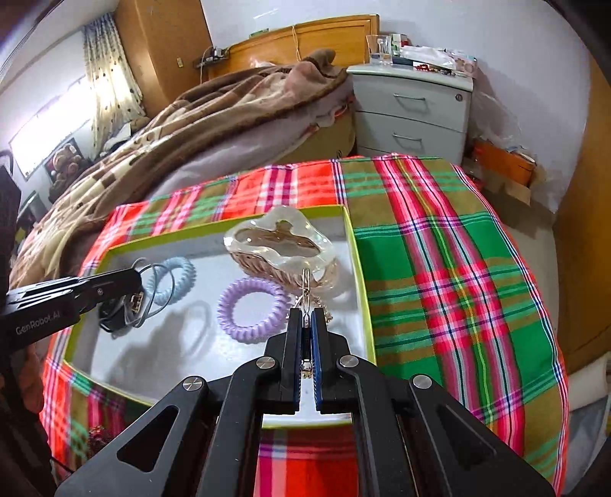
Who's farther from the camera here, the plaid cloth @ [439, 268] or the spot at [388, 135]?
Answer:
the spot at [388, 135]
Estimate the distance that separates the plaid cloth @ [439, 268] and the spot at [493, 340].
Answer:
7.2 centimeters
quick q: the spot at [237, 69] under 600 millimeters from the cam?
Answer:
no
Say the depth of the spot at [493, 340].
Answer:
11.6 centimeters
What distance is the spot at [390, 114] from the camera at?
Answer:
61.9 centimeters
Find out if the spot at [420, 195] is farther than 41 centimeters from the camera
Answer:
no
